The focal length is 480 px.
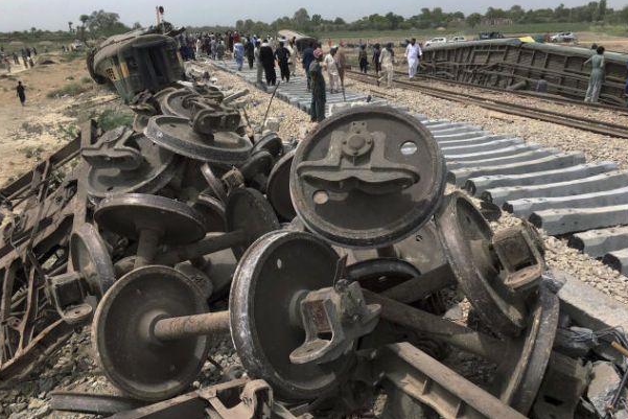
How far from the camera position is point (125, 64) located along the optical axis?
14.4m

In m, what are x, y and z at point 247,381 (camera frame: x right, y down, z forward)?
(-0.41, 1.07, 2.99)

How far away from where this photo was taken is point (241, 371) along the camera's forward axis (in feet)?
12.1

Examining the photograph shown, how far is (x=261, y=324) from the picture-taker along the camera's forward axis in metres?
2.95

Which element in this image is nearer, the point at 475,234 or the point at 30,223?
the point at 475,234

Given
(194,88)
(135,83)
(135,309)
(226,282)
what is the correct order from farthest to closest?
(135,83), (194,88), (226,282), (135,309)

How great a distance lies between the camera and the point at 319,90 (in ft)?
36.3

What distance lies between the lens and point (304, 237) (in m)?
3.22

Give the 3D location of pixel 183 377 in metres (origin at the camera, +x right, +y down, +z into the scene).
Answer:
(-0.98, 1.27, 3.63)

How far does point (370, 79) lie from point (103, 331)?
18.4 meters

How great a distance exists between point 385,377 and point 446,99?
1324 cm

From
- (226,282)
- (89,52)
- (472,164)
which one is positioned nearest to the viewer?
(226,282)

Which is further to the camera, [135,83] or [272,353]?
[135,83]

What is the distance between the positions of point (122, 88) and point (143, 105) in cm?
895

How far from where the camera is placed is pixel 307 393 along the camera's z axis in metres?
3.01

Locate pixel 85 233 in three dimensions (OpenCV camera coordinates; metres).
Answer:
(-1.89, 0.20, 3.97)

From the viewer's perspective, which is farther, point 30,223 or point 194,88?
point 194,88

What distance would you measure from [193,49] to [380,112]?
35062 mm

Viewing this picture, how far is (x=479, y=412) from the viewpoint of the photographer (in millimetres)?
2578

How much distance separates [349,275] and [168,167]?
232 cm

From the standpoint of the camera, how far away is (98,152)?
4700mm

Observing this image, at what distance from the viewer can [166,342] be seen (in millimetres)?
3580

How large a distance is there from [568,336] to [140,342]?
2.98 meters
